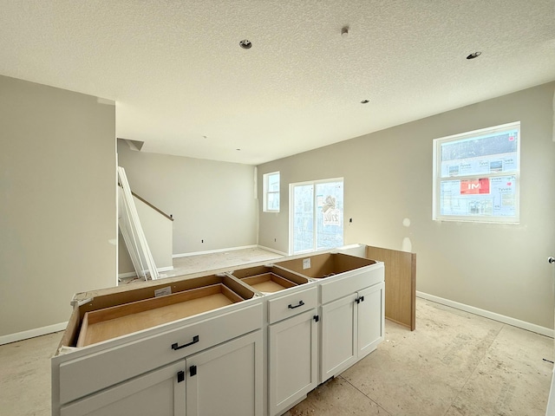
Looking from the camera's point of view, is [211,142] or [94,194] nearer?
[94,194]

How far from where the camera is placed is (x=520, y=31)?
1.61 metres

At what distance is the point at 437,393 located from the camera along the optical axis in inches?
63.7

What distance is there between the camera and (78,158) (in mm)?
2545

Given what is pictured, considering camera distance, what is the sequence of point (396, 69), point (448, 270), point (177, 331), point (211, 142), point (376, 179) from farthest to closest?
point (211, 142), point (376, 179), point (448, 270), point (396, 69), point (177, 331)

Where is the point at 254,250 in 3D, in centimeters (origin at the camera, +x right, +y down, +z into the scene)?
(-69, 127, 658)

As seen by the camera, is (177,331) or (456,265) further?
(456,265)

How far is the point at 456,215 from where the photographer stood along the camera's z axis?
2965 millimetres

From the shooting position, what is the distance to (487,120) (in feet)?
8.78

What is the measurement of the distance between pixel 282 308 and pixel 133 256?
3.94 metres

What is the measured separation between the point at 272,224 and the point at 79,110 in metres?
4.77

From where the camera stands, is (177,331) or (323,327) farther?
(323,327)

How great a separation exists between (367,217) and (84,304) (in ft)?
12.9

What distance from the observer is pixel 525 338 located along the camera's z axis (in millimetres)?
2268

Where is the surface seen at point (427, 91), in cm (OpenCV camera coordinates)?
(170, -132, 246)

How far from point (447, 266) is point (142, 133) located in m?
5.37

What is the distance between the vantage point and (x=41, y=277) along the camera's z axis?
2.38m

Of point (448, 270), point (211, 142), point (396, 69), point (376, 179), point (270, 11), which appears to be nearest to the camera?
point (270, 11)

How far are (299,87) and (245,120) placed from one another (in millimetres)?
1199

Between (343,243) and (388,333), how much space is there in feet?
7.27

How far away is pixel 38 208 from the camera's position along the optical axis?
2365 millimetres

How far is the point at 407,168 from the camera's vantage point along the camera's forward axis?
3.40m

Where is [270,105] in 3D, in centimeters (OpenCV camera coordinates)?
(-10, -134, 283)
